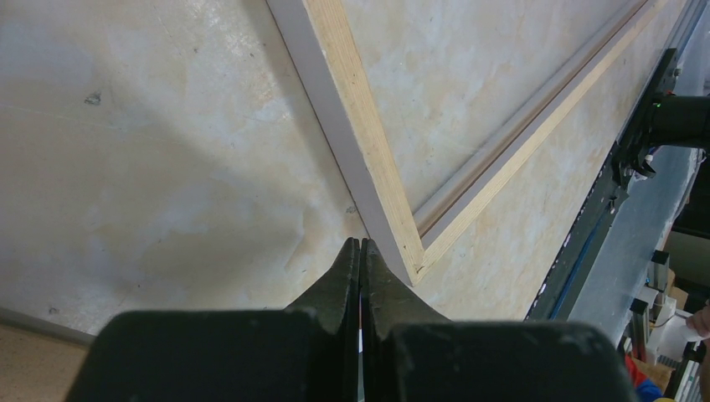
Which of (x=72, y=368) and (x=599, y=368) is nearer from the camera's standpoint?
(x=599, y=368)

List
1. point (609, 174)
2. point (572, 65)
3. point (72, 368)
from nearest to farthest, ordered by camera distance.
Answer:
point (72, 368)
point (572, 65)
point (609, 174)

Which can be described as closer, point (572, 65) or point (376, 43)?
point (376, 43)

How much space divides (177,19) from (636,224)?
73.2 centimetres

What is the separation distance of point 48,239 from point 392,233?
0.409 ft

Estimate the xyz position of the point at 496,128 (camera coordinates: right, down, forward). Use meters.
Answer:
(0.093, -0.050, 0.247)

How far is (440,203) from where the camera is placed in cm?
21.8

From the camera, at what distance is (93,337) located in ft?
0.381

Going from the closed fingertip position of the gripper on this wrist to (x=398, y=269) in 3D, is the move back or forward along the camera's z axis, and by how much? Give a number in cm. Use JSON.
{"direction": "forward", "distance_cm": 4.1}

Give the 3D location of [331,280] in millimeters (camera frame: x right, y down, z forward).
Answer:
(-8, 22, 98)

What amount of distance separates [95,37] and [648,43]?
54.7 centimetres

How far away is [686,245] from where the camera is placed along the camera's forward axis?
131.22 inches

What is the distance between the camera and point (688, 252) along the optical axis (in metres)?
3.315

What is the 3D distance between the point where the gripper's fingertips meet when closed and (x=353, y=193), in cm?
3.2

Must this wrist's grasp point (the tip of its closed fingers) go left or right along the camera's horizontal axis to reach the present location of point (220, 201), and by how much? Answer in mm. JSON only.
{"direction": "left", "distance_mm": 52}

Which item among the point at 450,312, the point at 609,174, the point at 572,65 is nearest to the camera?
the point at 450,312

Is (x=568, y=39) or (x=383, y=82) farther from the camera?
(x=568, y=39)

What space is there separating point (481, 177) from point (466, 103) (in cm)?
4.7

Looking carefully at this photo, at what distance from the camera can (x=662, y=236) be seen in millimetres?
817

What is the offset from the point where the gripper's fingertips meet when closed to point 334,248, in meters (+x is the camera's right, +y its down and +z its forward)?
(-0.013, 0.004, 0.027)

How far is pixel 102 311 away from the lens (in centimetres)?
11.6

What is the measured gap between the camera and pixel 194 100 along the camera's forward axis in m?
0.119

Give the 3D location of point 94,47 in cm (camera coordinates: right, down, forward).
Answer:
(-7.4, -4.2, 9.9)

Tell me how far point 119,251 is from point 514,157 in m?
0.220

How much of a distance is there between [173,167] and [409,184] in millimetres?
121

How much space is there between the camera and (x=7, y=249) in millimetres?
97

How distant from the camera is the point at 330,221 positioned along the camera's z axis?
0.170m
